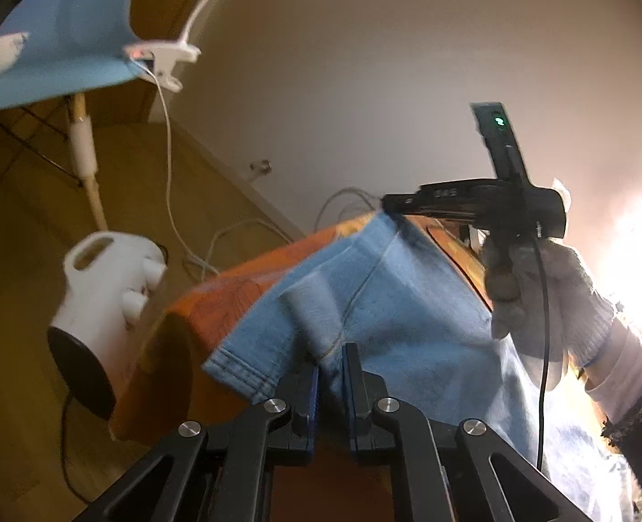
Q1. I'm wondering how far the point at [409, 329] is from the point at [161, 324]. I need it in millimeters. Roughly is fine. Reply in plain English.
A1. It comes to 161 millimetres.

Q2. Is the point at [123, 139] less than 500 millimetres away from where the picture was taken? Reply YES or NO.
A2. NO

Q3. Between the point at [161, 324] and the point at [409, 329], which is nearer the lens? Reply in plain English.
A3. Pretty sure it's the point at [161, 324].

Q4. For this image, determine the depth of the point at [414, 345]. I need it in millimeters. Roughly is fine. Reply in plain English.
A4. Maybe 172 millimetres.

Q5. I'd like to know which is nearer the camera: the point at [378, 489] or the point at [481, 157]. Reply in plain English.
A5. Should be the point at [378, 489].

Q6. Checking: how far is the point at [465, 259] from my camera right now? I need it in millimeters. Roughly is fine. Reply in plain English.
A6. Its depth is about 464 millimetres.

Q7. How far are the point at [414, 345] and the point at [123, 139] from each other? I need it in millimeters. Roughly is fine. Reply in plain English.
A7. My estimate is 1151 millimetres.

